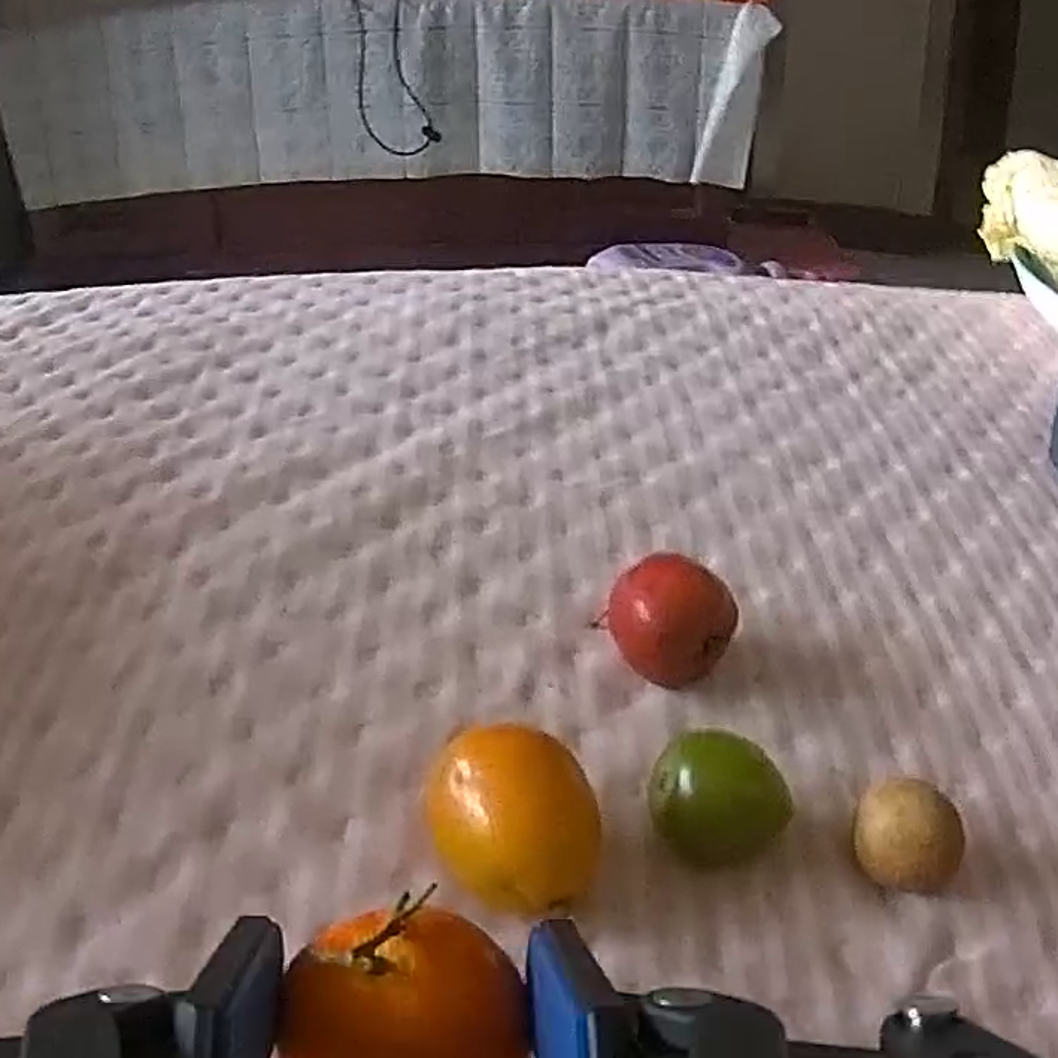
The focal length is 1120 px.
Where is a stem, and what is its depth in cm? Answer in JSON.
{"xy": [370, 949], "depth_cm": 14.7}
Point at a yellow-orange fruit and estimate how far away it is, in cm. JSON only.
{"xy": [512, 815], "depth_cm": 20.6}
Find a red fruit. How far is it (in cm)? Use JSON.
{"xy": [670, 618], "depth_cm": 25.8}
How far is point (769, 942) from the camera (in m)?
0.21
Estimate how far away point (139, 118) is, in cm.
158.9
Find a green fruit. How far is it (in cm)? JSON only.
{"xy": [715, 797], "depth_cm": 21.6}
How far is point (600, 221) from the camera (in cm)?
167.0
